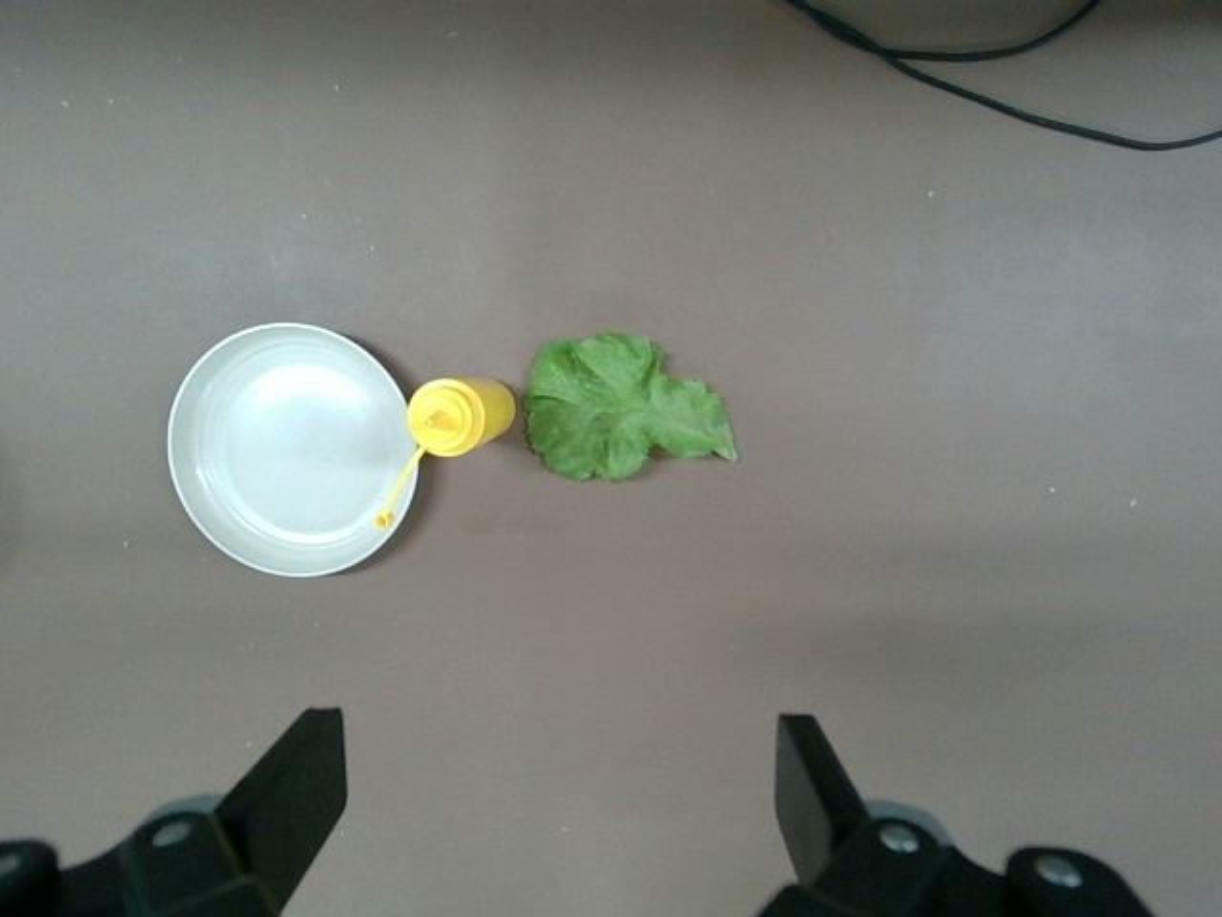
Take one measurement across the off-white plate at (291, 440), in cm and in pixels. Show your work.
True span ≈ 19.7 cm
Edges: (292, 323), (292, 575)
Span in pixels = 575 − 323 = 252 px
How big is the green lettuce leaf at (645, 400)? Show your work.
True span ≈ 14.2 cm
Edges: (527, 419), (710, 390)
Span in pixels = √((710 − 527)² + (419 − 390)²) = 185 px
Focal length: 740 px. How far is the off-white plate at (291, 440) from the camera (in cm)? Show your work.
Distance from the camera = focal length × true span ÷ span in pixels = 740 × 19.7 ÷ 252 = 57.8 cm
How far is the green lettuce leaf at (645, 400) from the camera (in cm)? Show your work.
Distance from the camera = focal length × true span ÷ span in pixels = 740 × 14.2 ÷ 185 = 56.8 cm
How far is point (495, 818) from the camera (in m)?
0.63
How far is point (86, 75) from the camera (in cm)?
56.9
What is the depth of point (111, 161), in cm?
57.6
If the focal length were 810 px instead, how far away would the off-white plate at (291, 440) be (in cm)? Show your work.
Distance from the camera = focal length × true span ÷ span in pixels = 810 × 19.7 ÷ 252 = 63.3 cm
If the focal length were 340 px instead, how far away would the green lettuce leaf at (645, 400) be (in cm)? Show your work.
Distance from the camera = focal length × true span ÷ span in pixels = 340 × 14.2 ÷ 185 = 26.1 cm
